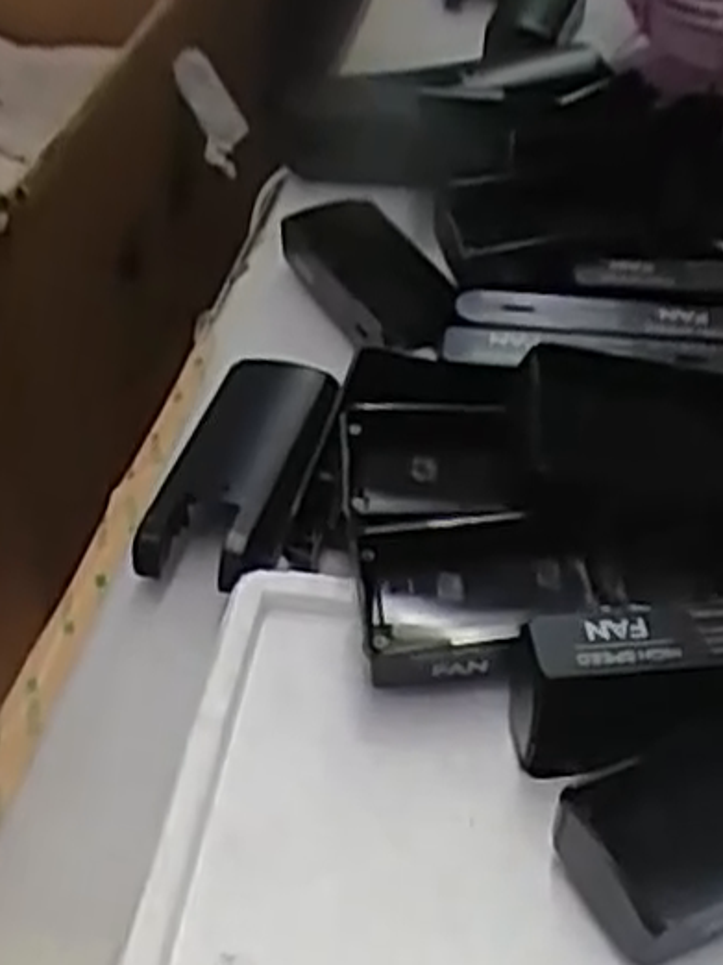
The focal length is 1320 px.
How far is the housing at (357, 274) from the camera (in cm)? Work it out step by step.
Opposite edges: (309, 207), (432, 346)
Actual span ~ 8.0 cm
Span in the image = sqrt((432 - 309)**2 + (346 - 207)**2) = 186 px
Distance from the camera = focal length * actual span / span in the image = 1320 * 8.0 / 186 = 56.8 cm
